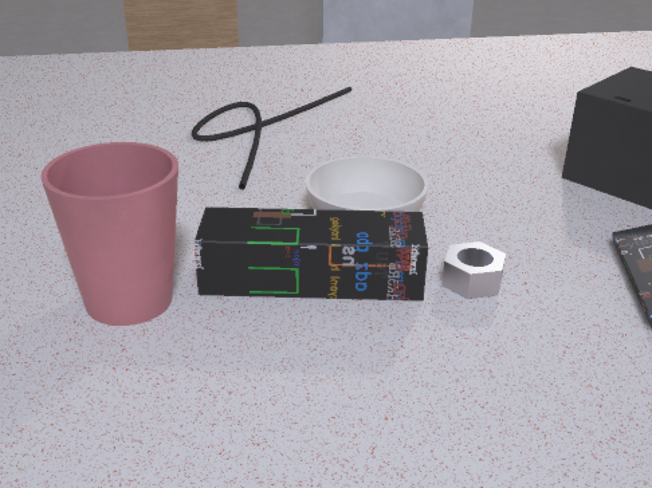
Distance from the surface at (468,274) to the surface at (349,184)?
5.6 inches
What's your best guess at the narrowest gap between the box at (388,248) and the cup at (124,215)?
0.4 inches
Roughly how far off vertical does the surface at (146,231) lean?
7°
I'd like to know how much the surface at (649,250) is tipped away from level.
18°
